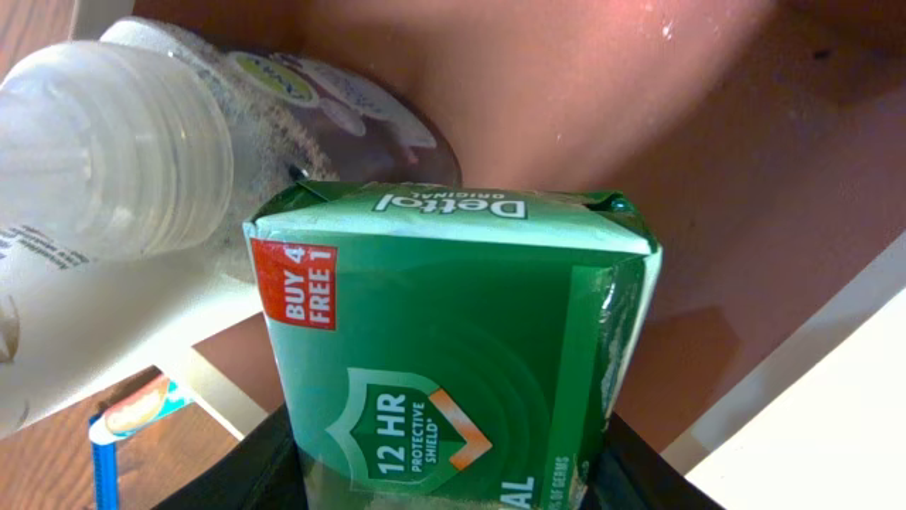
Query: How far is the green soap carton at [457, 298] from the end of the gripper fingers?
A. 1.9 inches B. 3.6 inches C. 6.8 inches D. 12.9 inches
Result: A. 1.9 inches
